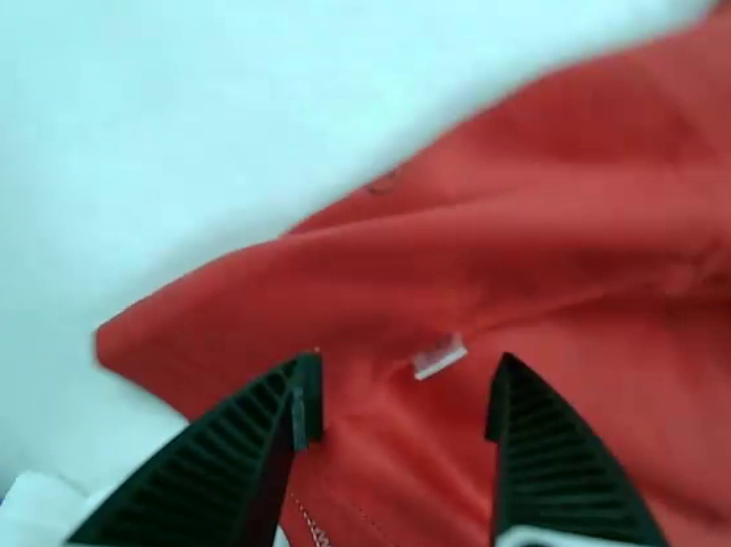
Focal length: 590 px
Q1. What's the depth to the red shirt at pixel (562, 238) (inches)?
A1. Roughly 6.4 in.

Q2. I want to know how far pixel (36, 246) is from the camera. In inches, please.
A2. Depth: 7.6 in.

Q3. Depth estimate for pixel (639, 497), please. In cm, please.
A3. 8.7 cm from the camera.

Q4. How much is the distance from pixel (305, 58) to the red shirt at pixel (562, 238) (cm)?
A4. It comes to 9.0 cm.

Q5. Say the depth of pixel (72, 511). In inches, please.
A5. It's roughly 8.0 in from the lens.

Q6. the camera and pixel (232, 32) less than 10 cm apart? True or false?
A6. False.

